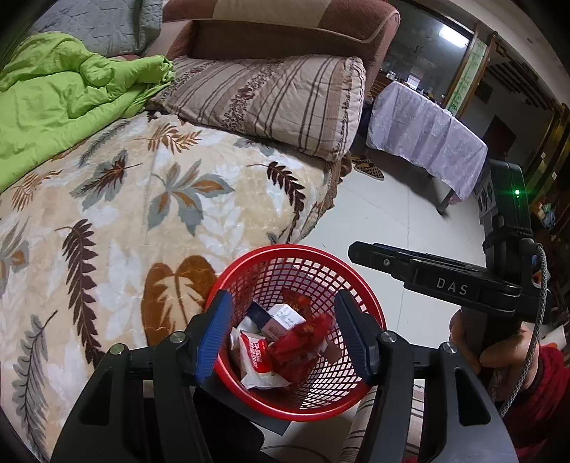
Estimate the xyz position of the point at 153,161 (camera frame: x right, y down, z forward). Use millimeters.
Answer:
(-237, -138, 330)

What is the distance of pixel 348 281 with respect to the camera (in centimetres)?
28.1

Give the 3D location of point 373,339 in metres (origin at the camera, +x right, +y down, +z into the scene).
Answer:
(0.036, 0.041, 0.075)

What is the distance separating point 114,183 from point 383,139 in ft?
5.705

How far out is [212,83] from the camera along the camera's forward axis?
1.587 feet

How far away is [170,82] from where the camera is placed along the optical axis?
1.562 ft

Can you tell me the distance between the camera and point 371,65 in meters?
0.444

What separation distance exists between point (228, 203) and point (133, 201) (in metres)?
0.147

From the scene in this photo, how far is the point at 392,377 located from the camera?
0.054 meters

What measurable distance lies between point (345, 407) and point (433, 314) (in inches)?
38.59

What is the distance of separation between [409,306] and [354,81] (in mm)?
902

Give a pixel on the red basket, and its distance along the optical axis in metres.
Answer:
(356, 399), 0.165 metres

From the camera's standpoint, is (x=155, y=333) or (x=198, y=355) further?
(x=155, y=333)

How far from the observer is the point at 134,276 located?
0.646 ft

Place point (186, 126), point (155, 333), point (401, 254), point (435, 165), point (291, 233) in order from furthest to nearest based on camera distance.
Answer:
point (435, 165)
point (186, 126)
point (291, 233)
point (155, 333)
point (401, 254)

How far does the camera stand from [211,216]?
0.290 m

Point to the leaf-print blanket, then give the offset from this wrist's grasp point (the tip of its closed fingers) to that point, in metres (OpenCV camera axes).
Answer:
[142, 213], offset (-0.190, -0.067, 0.120)

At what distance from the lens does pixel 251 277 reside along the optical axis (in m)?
0.269

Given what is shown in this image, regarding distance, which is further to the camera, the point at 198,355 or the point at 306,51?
the point at 306,51
